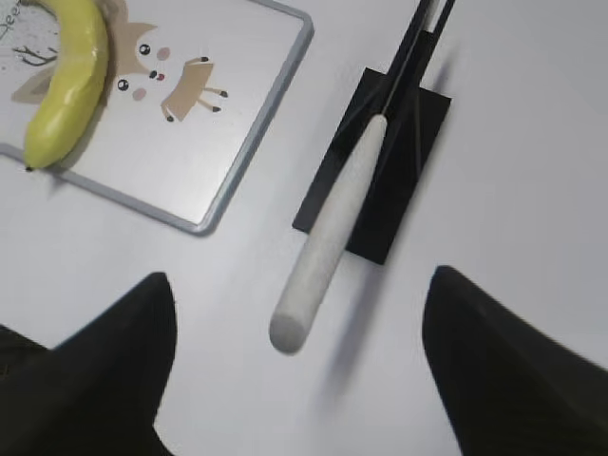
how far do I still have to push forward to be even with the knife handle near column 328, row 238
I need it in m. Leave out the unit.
0.091
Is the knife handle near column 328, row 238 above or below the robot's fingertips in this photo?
above
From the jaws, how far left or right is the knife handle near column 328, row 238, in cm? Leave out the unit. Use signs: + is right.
+1.4
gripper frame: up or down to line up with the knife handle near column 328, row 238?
down
